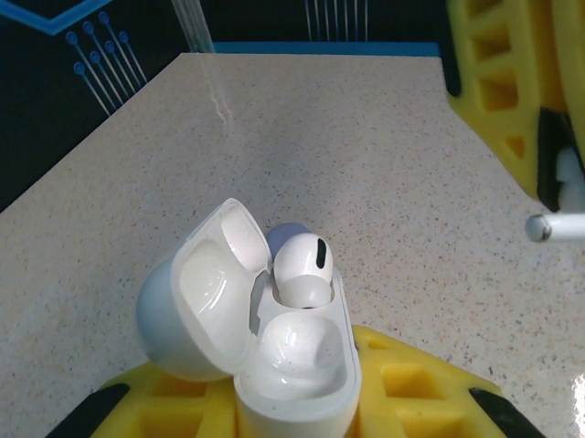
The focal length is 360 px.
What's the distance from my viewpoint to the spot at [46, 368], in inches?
12.6
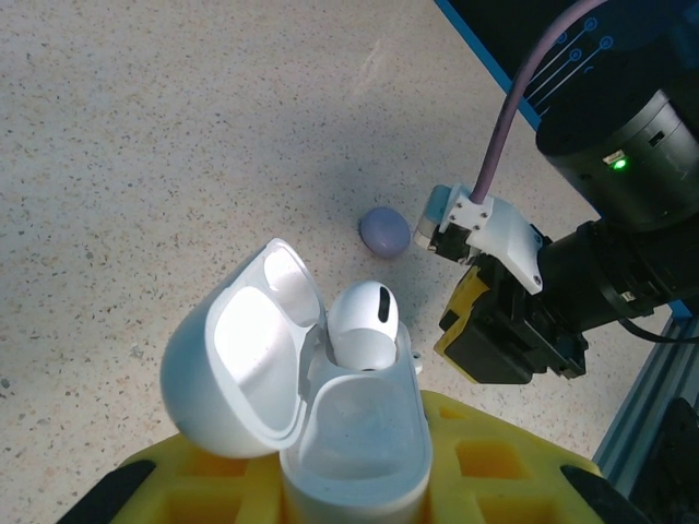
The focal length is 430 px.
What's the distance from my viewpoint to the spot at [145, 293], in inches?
11.0
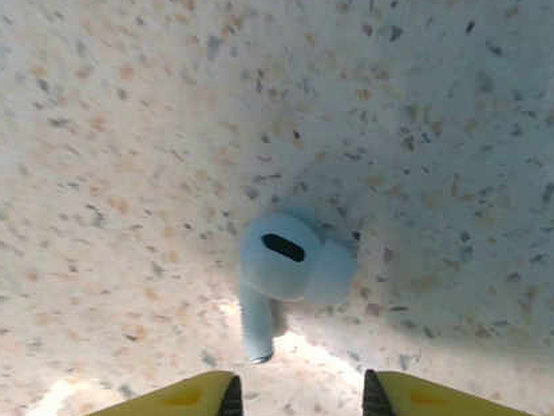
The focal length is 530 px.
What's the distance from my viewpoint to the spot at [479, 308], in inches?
3.8
